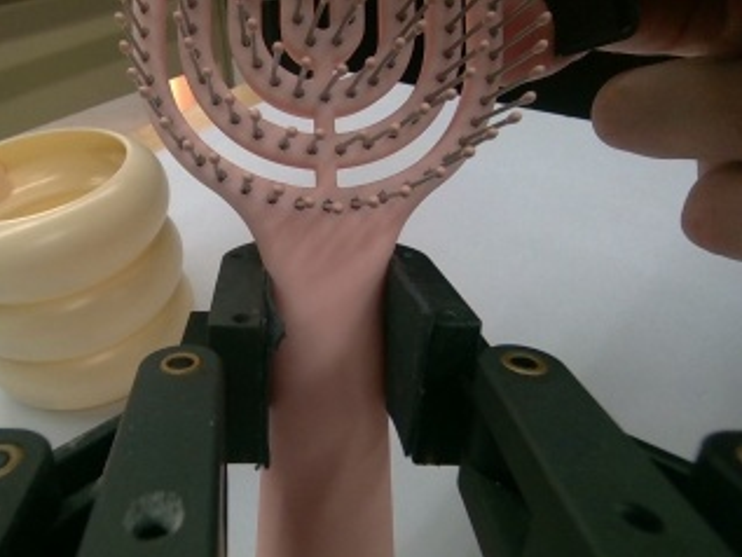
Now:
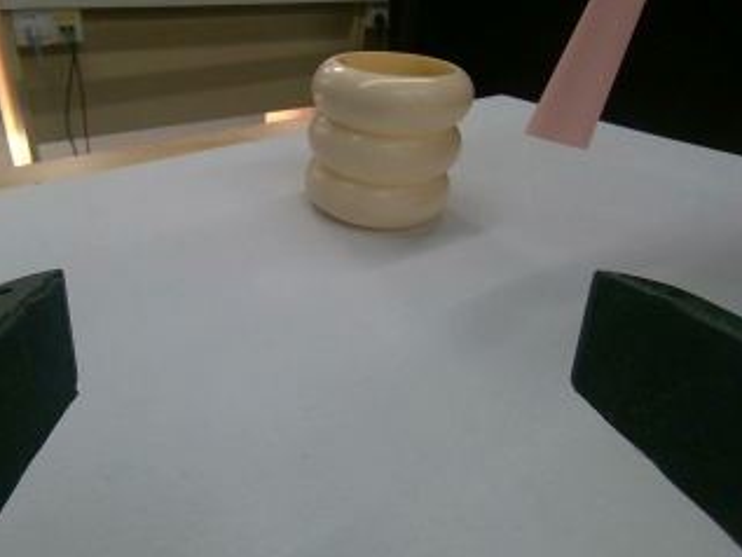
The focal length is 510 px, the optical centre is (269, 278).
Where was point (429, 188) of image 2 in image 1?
[140, 341]
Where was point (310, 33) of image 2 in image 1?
out of view
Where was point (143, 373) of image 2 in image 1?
out of view
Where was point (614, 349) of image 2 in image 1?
on the gripper
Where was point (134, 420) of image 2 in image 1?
out of view
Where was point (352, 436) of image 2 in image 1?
out of view
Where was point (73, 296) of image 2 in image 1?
out of view
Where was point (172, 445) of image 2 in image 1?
out of view
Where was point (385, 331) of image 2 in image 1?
out of view
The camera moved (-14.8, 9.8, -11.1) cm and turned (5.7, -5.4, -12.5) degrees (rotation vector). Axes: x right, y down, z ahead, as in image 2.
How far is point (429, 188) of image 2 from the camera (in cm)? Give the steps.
Match in image 1: (140, 341)
Lens distortion: small
Corrected for the turn = (140, 341) rotated by (-5.7, 5.4, 12.5) degrees = (172, 367)
Parallax in x = 172 - 429 = -257 px
Pixels from centre = 172 - 269 = -97 px
Depth = (focal length · move right - pixels from centre · move ahead) / parallax = (510 · (-14.8) - (-97) · (-11.1)) / (-257) = (-7548 - 1076.7) / (-257) = -8624.7 / (-257) = 33.6 cm
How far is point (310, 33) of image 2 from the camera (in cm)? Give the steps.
Match in image 1: out of view, so can't triangulate
Depth ≈ 175.1 cm
